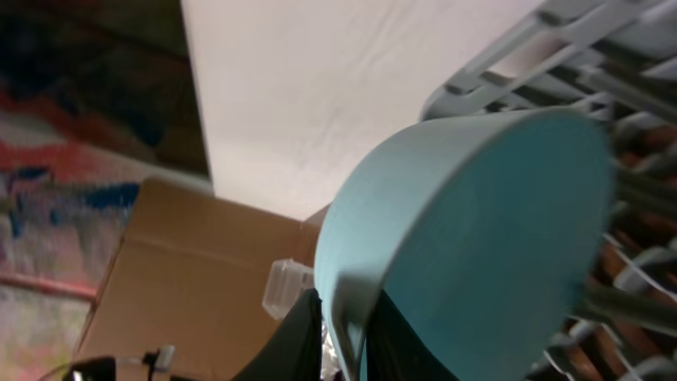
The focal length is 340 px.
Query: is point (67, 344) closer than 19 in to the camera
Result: No
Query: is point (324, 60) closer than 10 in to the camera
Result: No
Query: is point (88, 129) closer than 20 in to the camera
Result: No
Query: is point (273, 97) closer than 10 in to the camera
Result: No
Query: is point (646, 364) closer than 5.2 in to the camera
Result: No
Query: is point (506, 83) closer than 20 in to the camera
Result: Yes
